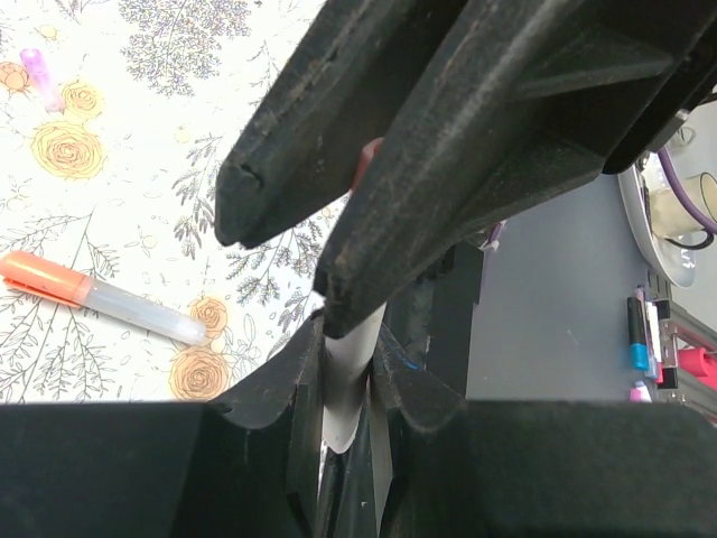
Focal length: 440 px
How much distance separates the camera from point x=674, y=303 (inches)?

about 27.6 in

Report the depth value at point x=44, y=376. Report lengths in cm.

about 24.9 cm

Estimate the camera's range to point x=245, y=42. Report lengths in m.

about 0.386 m

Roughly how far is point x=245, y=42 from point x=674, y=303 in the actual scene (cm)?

about 73.9 cm

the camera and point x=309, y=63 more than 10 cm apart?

no

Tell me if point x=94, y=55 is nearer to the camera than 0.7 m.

yes

